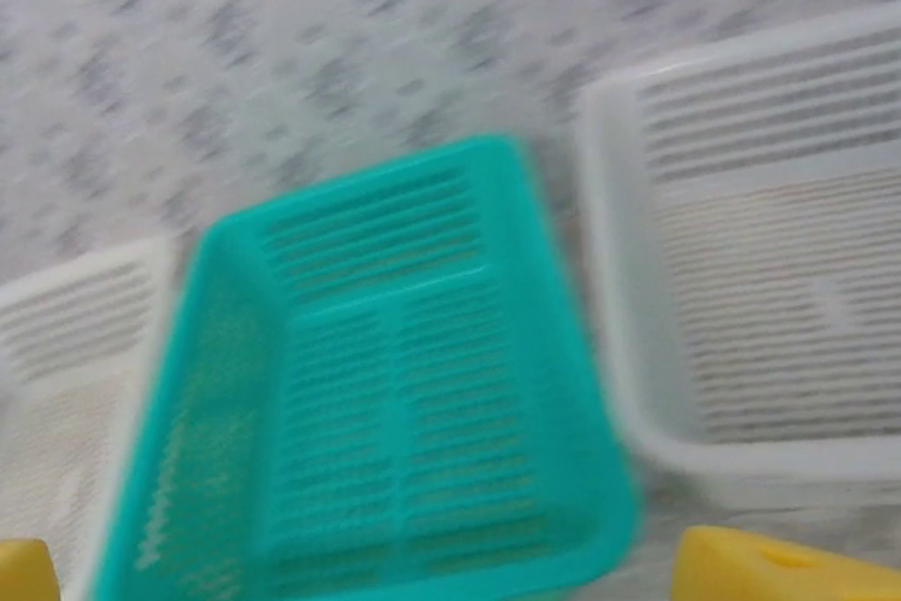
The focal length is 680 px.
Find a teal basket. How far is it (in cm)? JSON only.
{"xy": [378, 446], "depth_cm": 46.2}
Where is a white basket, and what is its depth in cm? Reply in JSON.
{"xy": [743, 161], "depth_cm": 50.8}
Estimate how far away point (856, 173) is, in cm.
47.8
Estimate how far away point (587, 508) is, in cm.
29.7
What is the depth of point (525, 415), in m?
0.437
